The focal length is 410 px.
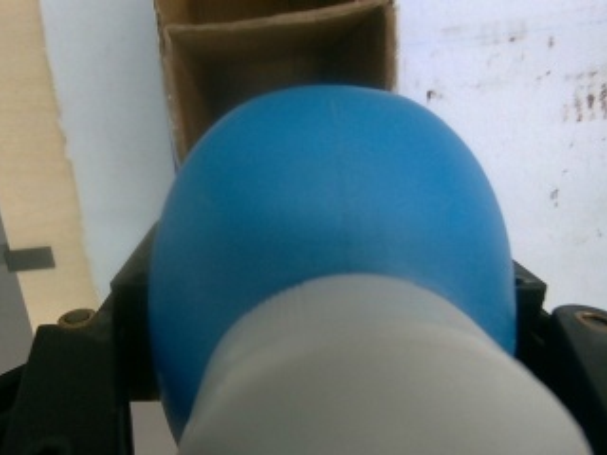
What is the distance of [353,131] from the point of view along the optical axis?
0.086m

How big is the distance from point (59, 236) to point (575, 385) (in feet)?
1.297

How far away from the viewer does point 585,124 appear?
1.202 feet

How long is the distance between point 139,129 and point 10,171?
0.128 metres

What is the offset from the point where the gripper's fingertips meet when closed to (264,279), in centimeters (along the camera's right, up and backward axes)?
(-0.6, -0.2, 3.8)

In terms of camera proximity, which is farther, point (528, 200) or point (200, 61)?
point (528, 200)

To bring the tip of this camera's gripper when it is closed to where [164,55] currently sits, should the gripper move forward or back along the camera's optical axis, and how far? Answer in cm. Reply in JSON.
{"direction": "forward", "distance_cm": 5.5}

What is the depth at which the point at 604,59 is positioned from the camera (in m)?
0.355

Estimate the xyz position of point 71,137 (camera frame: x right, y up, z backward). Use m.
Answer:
(-0.195, 0.076, -0.327)

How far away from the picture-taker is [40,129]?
0.336m

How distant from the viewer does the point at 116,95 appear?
1.065 ft

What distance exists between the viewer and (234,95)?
33.2cm

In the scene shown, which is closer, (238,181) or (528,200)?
(238,181)

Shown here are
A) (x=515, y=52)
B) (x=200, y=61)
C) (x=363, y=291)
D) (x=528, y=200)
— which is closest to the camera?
(x=363, y=291)

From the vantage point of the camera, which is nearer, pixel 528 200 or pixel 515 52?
pixel 515 52

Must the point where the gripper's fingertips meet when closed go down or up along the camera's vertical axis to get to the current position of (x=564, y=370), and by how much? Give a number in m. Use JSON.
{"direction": "down", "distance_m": 0.019}

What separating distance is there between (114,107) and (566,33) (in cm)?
36.9

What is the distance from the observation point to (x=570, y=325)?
86 mm

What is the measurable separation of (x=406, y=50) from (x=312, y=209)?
0.995 ft

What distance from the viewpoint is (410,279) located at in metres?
0.078

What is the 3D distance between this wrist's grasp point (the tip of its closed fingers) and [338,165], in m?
0.039

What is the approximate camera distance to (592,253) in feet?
1.300

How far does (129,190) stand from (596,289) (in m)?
0.434

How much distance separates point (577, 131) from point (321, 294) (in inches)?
15.15

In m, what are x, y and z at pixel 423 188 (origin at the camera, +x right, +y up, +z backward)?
(0.024, 0.008, -0.084)

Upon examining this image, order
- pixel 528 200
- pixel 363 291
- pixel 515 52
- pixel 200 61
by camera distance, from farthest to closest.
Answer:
pixel 528 200, pixel 515 52, pixel 200 61, pixel 363 291

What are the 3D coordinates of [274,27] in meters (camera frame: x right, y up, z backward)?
(-0.014, 0.091, -0.187)
